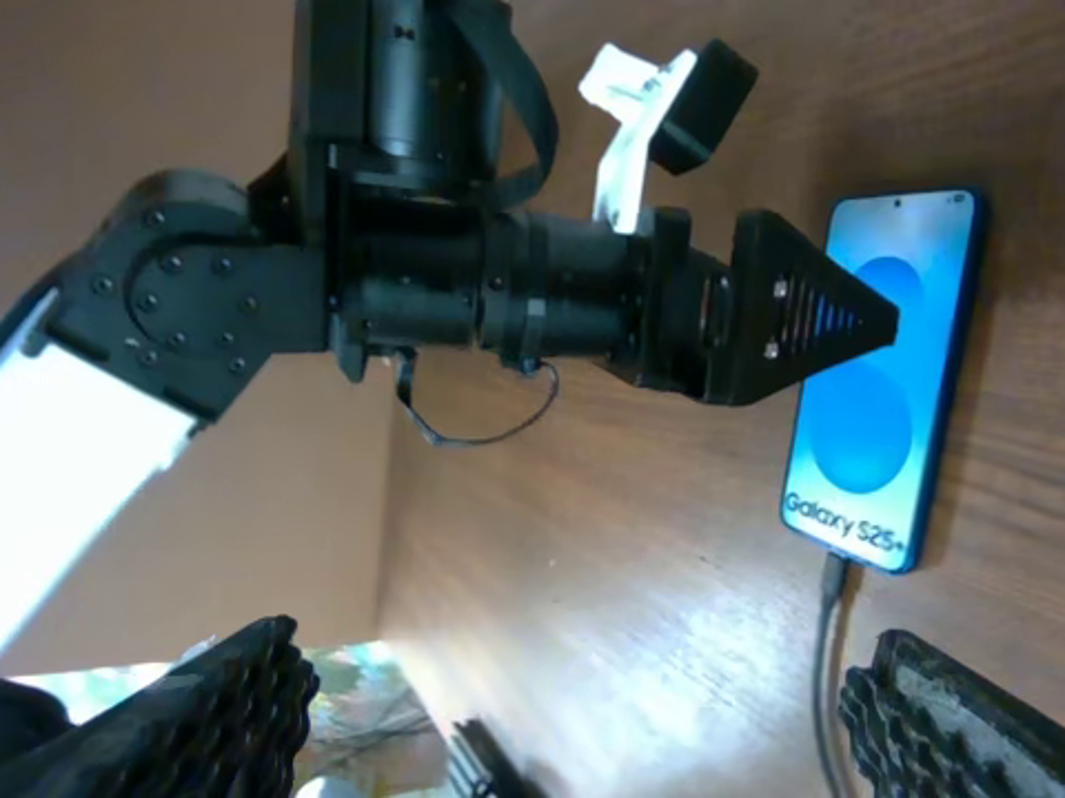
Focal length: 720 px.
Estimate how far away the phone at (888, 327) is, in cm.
30.6
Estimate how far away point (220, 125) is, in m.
0.792
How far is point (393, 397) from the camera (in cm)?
96.1
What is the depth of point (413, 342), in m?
0.263
